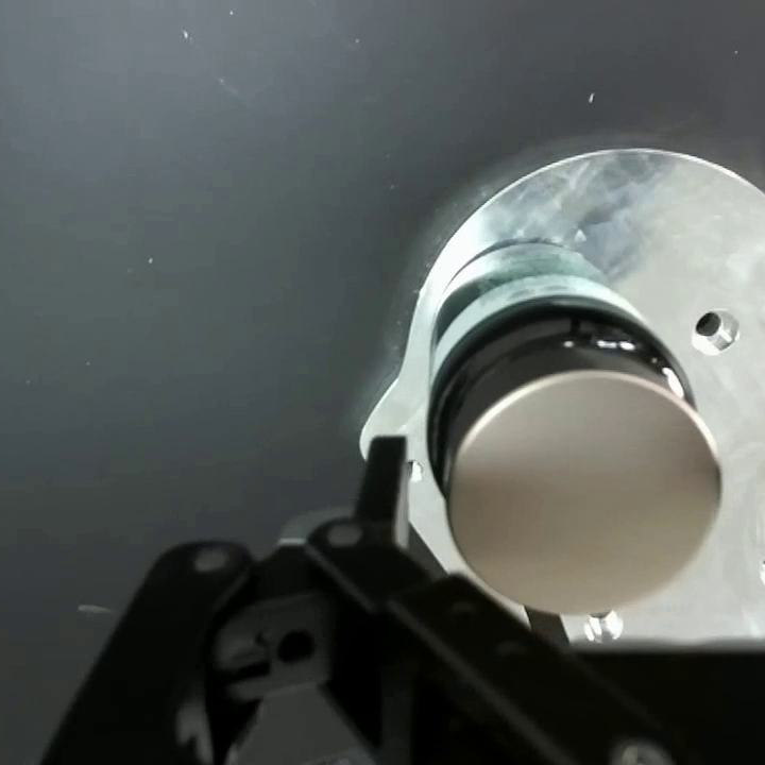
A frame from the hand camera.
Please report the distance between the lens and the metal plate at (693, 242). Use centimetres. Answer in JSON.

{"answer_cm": 25.3}

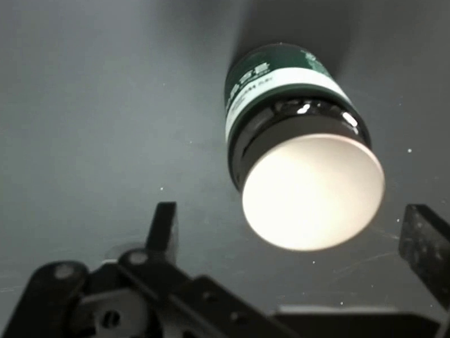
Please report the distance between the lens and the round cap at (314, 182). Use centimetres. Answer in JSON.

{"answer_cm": 16.9}

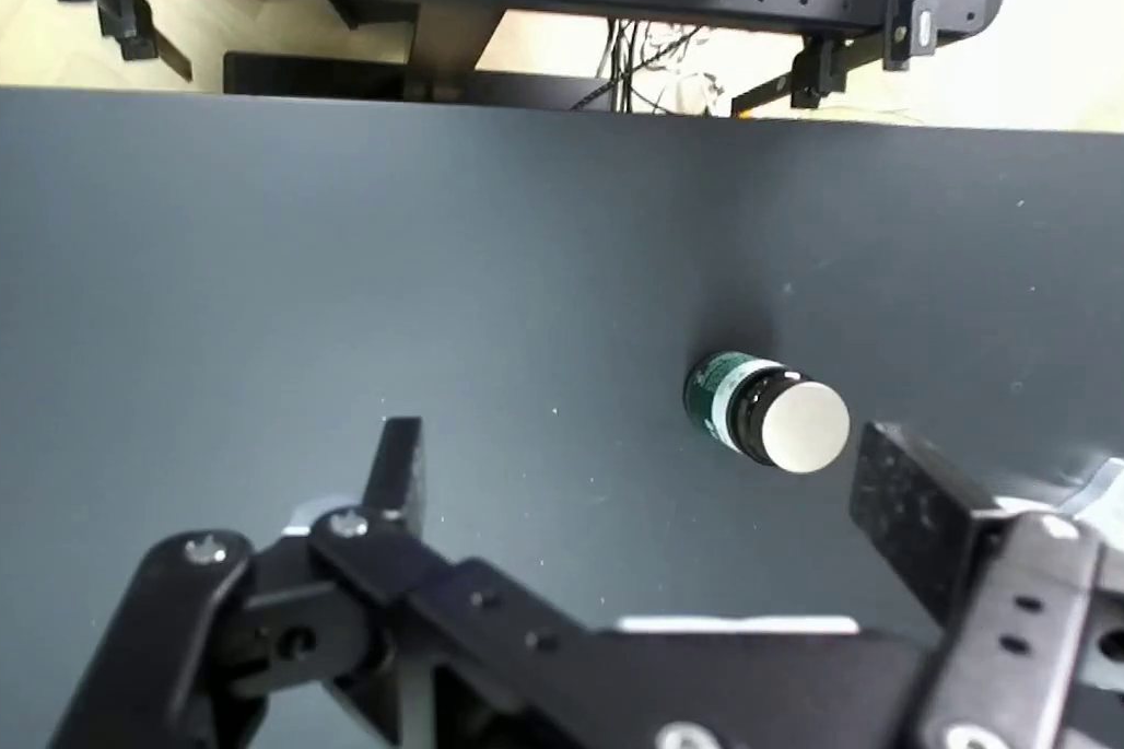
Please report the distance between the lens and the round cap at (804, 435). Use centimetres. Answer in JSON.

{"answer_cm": 48.0}

